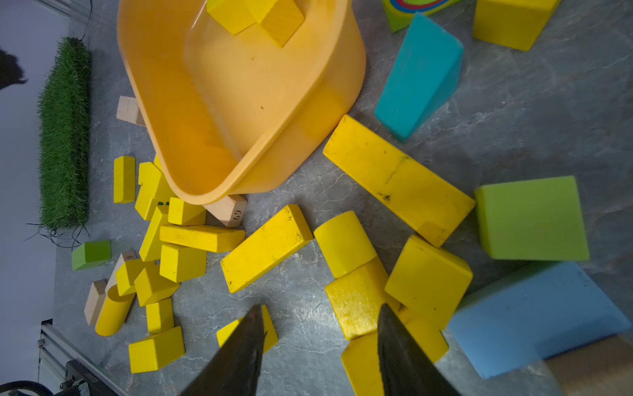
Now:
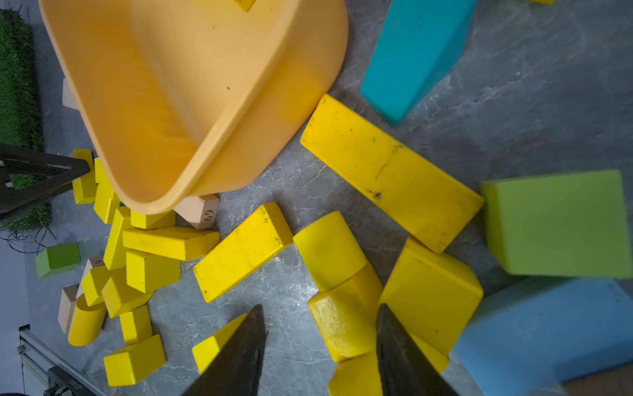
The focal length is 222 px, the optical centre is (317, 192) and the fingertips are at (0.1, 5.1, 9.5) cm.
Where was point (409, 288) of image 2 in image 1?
[412, 274]
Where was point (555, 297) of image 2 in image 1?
[534, 283]
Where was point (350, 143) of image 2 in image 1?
[365, 154]
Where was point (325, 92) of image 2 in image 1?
[345, 113]
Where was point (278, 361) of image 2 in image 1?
[292, 351]
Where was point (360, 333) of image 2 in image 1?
[370, 313]
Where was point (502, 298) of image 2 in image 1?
[492, 287]
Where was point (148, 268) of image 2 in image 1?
[181, 260]
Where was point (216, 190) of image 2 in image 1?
[251, 190]
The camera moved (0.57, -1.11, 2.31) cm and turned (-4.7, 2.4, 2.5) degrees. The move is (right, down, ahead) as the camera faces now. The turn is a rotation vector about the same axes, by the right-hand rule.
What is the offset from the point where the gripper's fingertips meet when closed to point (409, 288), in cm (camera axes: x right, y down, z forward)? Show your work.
In image 1: (412, 274)
Lens distortion: small
With the camera's turn undone = (412, 274) rotated by (4.7, -2.4, -2.5) degrees = (402, 249)
Shift in y = 249 − 288 = -39 px
Pixels from centre = 249 − 192 = 57 px
Depth = (focal length × move down − pixels from centre × move ahead) ÷ shift = (222 × (-1.11) − 57 × 2.31) ÷ (-39) = (-246.42 − 131.67) ÷ (-39) = -378.09 ÷ (-39) = 9.7 cm
Right of the camera ≈ 4.0 cm
Down from the camera ≈ 3.9 cm
Offset = (right, down, depth) − fingertips = (4.0, 3.9, 9.7) − (0.1, 5.1, 9.5) = (3.9, -1.2, 0.2) cm
Between the fingers? maybe
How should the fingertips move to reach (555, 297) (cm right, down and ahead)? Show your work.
In image 1: (534, 283)
Lens distortion: small
With the camera's turn undone = (534, 283) rotated by (4.7, -2.4, -2.5) degrees = (514, 251)
Shift in y = 251 − 297 = -46 px
Pixels from centre = 251 − 192 = 59 px
Depth = (focal length × move down − pixels from centre × move ahead) ÷ shift = (222 × (-1.11) − 59 × 2.31) ÷ (-46) = (-246.42 − 136.29) ÷ (-46) = -382.71 ÷ (-46) = 8.3 cm
Right of the camera ≈ 8.9 cm
Down from the camera ≈ 3.7 cm
Offset = (right, down, depth) − fingertips = (8.9, 3.7, 8.3) − (0.1, 5.1, 9.5) = (8.8, -1.4, -1.2) cm
Between the fingers? no
